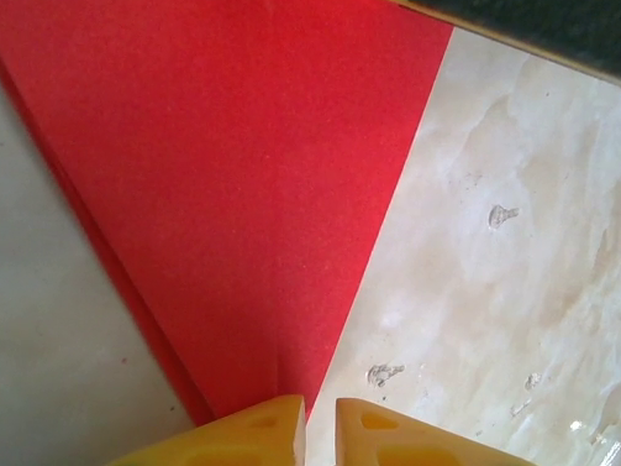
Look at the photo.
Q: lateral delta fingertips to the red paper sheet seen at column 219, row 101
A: Left 16 millimeters
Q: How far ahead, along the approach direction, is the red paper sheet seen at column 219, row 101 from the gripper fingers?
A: 8 millimeters
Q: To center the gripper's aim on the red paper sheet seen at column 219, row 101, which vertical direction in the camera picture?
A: Up
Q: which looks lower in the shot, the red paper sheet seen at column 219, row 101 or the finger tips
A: The finger tips
